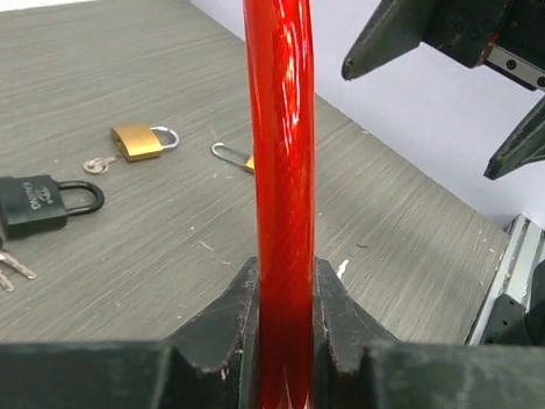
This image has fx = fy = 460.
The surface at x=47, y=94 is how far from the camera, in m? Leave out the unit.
0.530
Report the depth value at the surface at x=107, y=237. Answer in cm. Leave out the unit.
42.4
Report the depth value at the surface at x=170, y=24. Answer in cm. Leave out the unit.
74.1
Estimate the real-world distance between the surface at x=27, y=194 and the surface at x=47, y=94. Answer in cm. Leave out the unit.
18.5
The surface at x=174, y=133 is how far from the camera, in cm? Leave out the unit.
54.8
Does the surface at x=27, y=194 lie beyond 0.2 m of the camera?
yes
